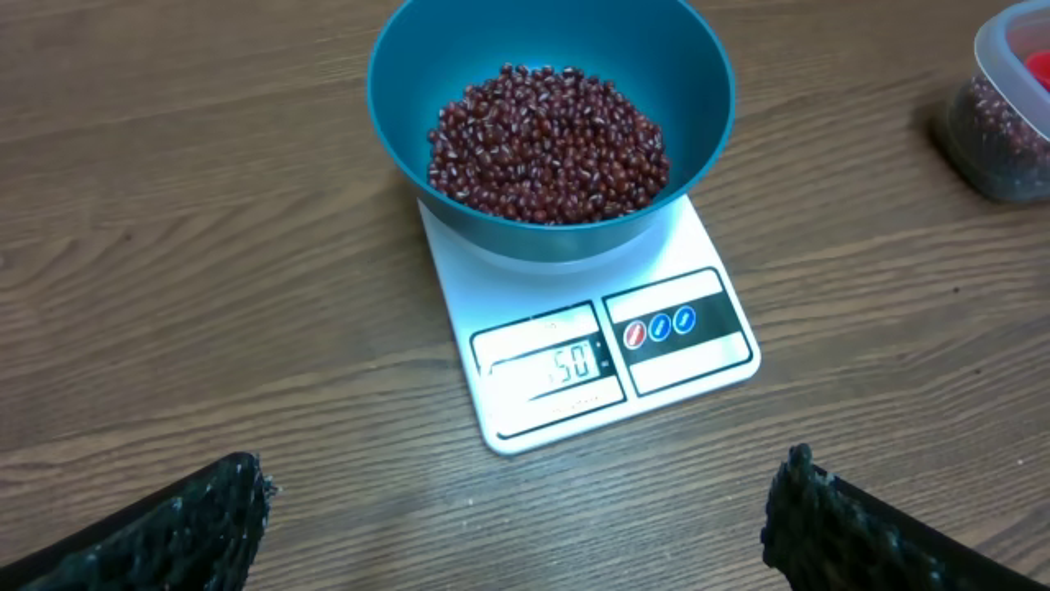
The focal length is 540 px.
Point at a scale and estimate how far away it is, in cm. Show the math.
Pixel: (607, 335)
Edge pixels: (455, 332), (719, 259)
Size in the image = sqrt((719 - 455)^2 + (332 - 259)^2) = 274 px
Actual size: about 15.1 cm
Distance from the camera = focal length * actual size / size in the image = 540 * 15.1 / 274 = 29.8 cm
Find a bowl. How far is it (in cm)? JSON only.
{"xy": [643, 43], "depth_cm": 29.1}
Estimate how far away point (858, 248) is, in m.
0.33
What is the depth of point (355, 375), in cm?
28.6
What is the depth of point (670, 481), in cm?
26.8
